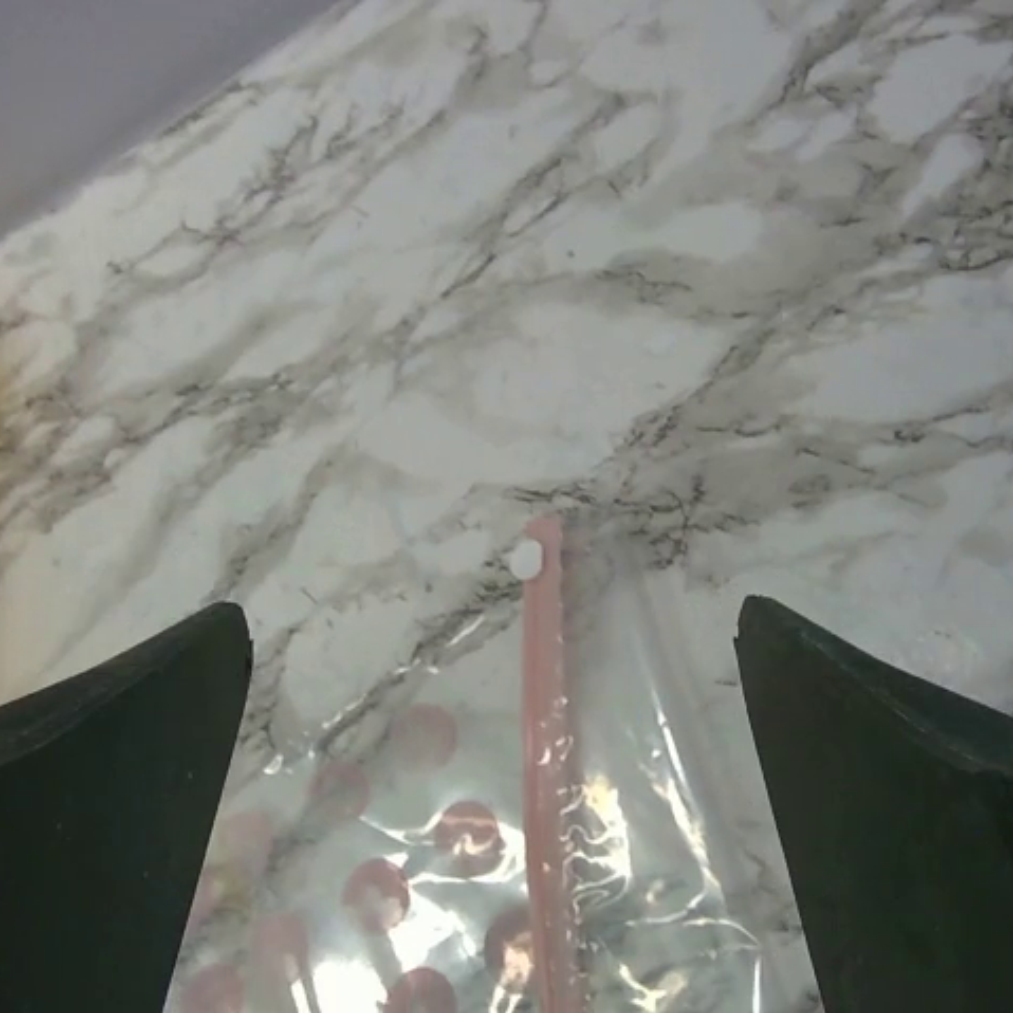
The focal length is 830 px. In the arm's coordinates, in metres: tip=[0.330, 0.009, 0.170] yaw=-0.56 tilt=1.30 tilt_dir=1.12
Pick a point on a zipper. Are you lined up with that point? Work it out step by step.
Zipper: pixel (540, 722)
Going straight down, the gripper lands at: (675, 738)
Offset right in the picture ≈ -0.049 m
Offset up in the picture ≈ 0.008 m
Picture right, in the arm's axes = (cos(yaw), sin(yaw)) = (cos(-0.56), sin(-0.56)) = (0.847, -0.531)
Picture up, in the arm's axes = (-sin(yaw), cos(yaw)) = (0.531, 0.847)
Move = offset right × picture right + offset up × picture up = -0.049 × (0.847, -0.531) + 0.008 × (0.531, 0.847) = (-0.037, 0.033) m
New position = tip + move = (0.330, 0.009) + (-0.037, 0.033) = (0.293, 0.042) m
Length of the move = √((-0.037)² + 0.033²) = 0.050 m
Lined up (within 0.02 m)? 0.050 ≥ 0.02, so no
